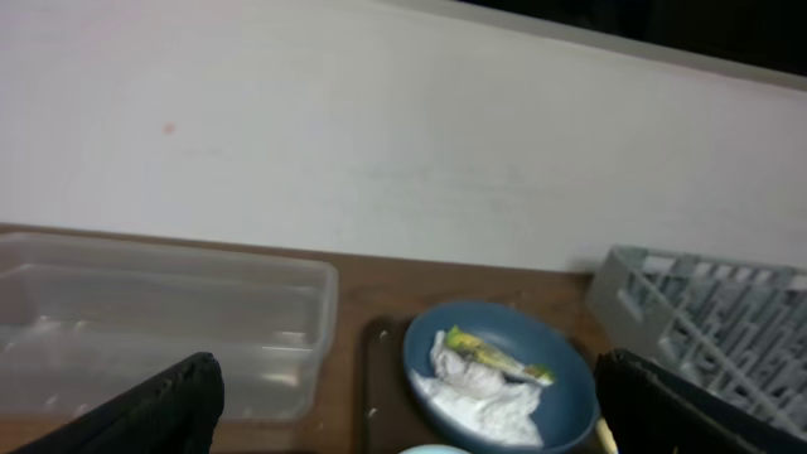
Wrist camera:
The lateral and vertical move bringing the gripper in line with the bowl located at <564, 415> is 0.16 m right and 0.28 m down.
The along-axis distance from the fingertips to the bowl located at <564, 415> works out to 0.22 m.
